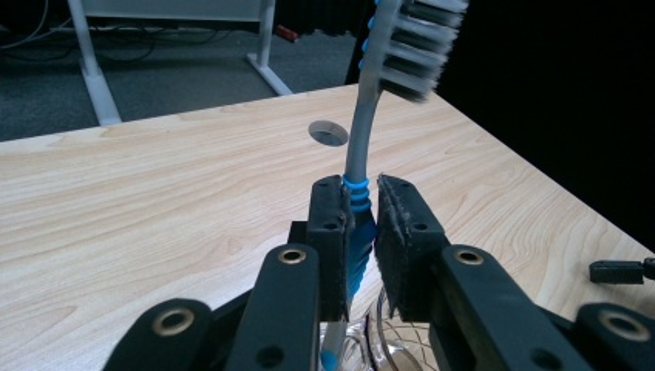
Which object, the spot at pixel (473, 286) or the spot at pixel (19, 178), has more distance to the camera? spot at pixel (19, 178)
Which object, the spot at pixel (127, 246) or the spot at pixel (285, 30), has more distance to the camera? spot at pixel (285, 30)
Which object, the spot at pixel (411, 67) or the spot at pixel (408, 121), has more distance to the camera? spot at pixel (408, 121)
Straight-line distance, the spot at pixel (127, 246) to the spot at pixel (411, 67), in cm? 24
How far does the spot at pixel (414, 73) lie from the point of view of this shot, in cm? 8
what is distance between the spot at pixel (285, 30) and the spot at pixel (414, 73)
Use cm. 218
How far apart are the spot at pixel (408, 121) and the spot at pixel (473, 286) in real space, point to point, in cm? 43
